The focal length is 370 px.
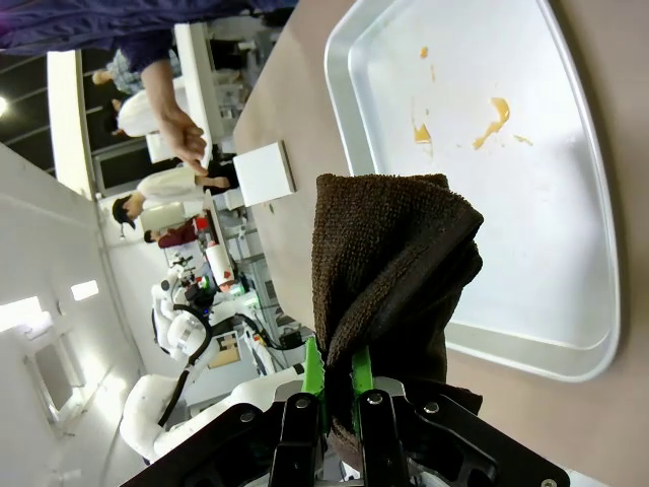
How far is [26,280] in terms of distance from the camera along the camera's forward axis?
8.034 ft

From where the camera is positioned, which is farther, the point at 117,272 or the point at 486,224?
the point at 117,272

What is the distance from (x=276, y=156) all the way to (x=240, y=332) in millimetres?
2709

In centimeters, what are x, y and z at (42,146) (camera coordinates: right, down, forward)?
(-441.8, -163.0, 440.7)

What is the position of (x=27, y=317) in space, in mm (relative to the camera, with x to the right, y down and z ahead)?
(-2430, 541, 2293)

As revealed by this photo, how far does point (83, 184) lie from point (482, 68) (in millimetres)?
5982

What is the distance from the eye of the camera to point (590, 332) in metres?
0.21

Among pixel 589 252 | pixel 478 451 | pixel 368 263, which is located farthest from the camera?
pixel 589 252

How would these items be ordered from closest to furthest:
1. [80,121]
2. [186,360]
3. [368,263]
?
[368,263] → [186,360] → [80,121]

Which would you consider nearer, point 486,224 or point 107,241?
point 486,224

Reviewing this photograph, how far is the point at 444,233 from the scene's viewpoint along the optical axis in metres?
0.12

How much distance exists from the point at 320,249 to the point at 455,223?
4.8 cm

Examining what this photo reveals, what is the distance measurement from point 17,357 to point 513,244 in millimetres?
3022

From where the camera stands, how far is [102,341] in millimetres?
3894

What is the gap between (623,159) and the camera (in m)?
0.16

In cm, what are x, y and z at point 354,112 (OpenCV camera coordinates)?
(3.5, -16.5, 41.8)

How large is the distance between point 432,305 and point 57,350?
3620 millimetres

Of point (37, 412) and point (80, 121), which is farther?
point (80, 121)

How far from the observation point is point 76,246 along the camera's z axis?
3955 mm

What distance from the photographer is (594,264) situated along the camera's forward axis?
203mm

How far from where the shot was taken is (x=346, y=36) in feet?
1.21

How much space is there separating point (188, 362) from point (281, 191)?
2.450 ft

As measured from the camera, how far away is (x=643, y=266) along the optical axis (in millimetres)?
167
